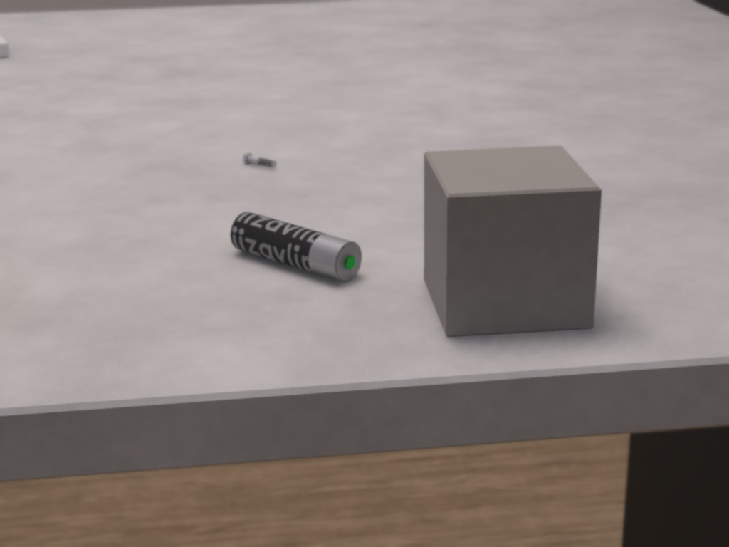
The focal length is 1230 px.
The depth of the bolt at (258, 160) is 0.700 m.
The depth of the battery at (297, 246) is 0.544 m.
The depth of the cube at (510, 240) is 0.472 m.
The depth of the surface at (277, 255) is 0.553 m.
The depth of the surface at (356, 451) is 0.459 m.
The depth of the surface at (448, 169) is 0.492 m.
Measured from the camera, the surface at (448, 157) is 0.507 m away.
